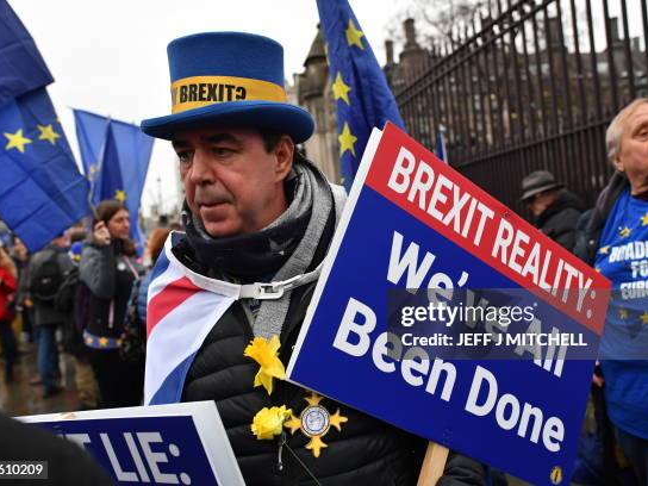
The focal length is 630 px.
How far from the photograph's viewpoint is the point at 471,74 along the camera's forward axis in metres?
6.44

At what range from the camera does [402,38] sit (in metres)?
23.9

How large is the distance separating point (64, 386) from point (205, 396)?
284 inches

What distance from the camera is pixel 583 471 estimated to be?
308cm

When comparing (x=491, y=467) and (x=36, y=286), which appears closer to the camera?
(x=491, y=467)

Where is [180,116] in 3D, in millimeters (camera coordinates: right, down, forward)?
(-351, -310, 1542)

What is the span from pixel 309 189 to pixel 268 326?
0.41 metres

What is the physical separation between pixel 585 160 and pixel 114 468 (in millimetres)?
4453

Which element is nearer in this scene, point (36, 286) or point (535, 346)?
point (535, 346)

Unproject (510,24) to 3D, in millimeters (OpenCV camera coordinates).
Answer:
(1648, -1932, 5588)

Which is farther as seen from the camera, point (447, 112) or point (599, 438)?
point (447, 112)

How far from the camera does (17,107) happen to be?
4562mm

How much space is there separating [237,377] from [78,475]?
99 centimetres

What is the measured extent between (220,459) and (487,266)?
0.76m

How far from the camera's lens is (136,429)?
1.36 meters

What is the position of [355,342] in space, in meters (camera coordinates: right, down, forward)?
(0.07, 0.22, 1.37)

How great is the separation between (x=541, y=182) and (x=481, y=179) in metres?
2.60

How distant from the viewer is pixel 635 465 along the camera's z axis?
8.28 feet

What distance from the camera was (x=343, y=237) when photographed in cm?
139

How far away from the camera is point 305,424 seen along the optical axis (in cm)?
148

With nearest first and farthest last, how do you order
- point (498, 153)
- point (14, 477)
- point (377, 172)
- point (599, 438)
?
point (14, 477) → point (377, 172) → point (599, 438) → point (498, 153)

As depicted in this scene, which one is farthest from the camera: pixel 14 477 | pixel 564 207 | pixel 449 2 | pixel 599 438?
pixel 449 2

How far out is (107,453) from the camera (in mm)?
1432
